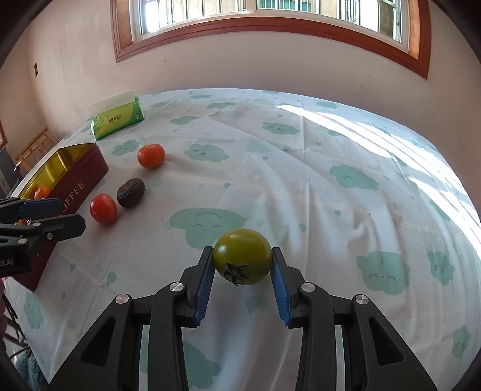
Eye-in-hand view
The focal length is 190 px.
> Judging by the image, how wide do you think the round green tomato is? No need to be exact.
3 centimetres
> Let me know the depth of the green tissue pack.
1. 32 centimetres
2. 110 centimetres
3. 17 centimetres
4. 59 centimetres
1
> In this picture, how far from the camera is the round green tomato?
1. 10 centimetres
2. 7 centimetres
1
